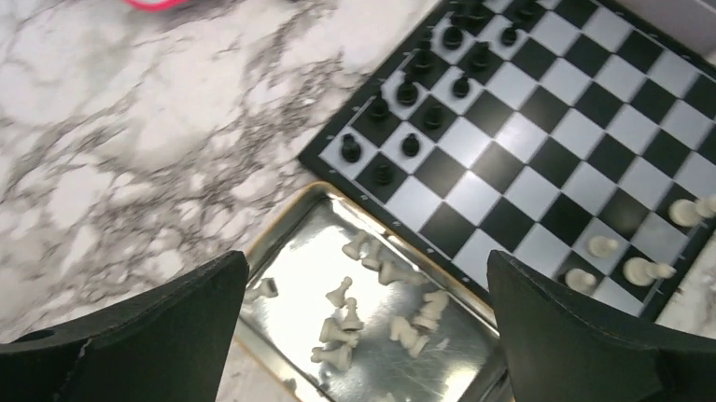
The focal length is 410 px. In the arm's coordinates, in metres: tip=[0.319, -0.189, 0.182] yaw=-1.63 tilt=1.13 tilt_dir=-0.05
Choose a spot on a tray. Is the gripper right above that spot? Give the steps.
Tray: at (443, 389)
Going straight down, the gripper lands at: (375, 288)
Gap right in the picture ≈ 0.049 m
Gap up in the picture ≈ -0.071 m
Picture right, in the arm's axes = (cos(yaw), sin(yaw)) = (cos(-1.63), sin(-1.63)) = (-0.059, -0.998)
Picture up, in the arm's axes = (-sin(yaw), cos(yaw)) = (0.998, -0.059)
Move = gap right · picture right + gap up · picture up = 0.049 · (-0.059, -0.998) + (-0.071) · (0.998, -0.059) = (-0.074, -0.045) m
Goal = tip + move = (0.319, -0.189) + (-0.074, -0.045) = (0.245, -0.234) m
Distance to move = √((-0.074)² + (-0.045)²) = 0.087 m
Lined up (within 0.02 m)? 0.087 ≥ 0.02, so no
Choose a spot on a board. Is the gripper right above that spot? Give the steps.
Board: at (600, 128)
Going straight down, the gripper lands at: (375, 288)
Gap right in the picture ≈ 0.177 m
Gap up in the picture ≈ 0.123 m
Picture right, in the arm's axes = (cos(yaw), sin(yaw)) = (cos(-1.63), sin(-1.63)) = (-0.059, -0.998)
Picture up, in the arm's axes = (-sin(yaw), cos(yaw)) = (0.998, -0.059)
Move = gap right · picture right + gap up · picture up = 0.177 · (-0.059, -0.998) + 0.123 · (0.998, -0.059) = (0.112, -0.184) m
Goal = tip + move = (0.319, -0.189) + (0.112, -0.184) = (0.431, -0.373) m
Distance to move = √(0.112² + (-0.184)²) = 0.215 m
Lined up (within 0.02 m)? 0.215 ≥ 0.02, so no
